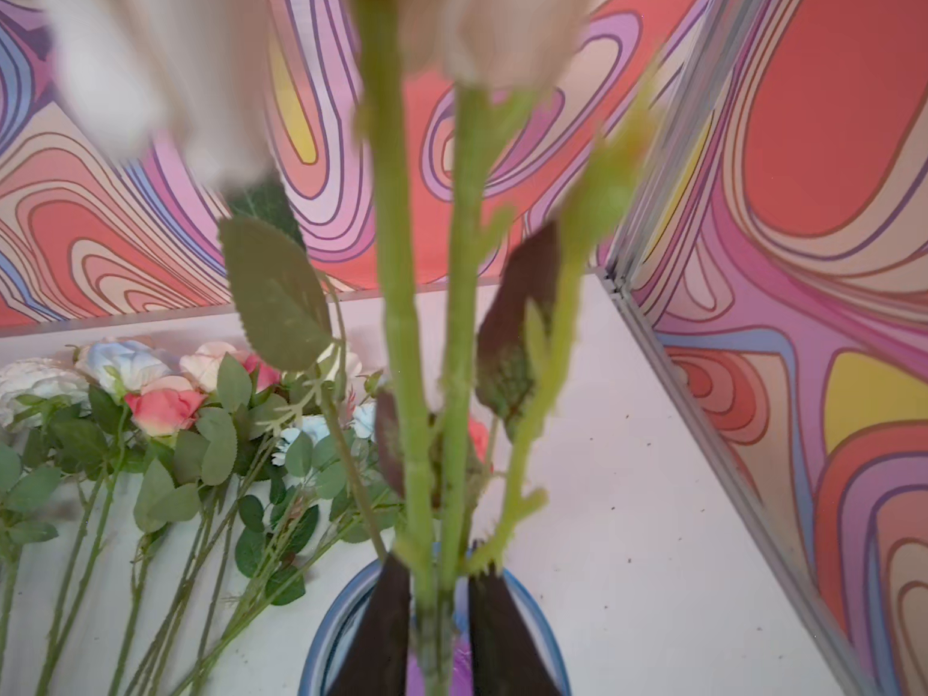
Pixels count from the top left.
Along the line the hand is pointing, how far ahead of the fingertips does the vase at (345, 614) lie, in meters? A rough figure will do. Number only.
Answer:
0.04
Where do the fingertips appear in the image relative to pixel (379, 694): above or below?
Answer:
Above
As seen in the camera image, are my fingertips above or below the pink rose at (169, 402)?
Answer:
Below
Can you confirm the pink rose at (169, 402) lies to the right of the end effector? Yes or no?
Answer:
No
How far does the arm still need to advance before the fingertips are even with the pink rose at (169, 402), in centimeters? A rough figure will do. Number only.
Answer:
29
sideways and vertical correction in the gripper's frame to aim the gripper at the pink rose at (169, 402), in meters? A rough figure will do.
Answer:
0.27 to the left, then 0.16 down
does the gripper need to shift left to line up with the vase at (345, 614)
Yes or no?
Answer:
Yes
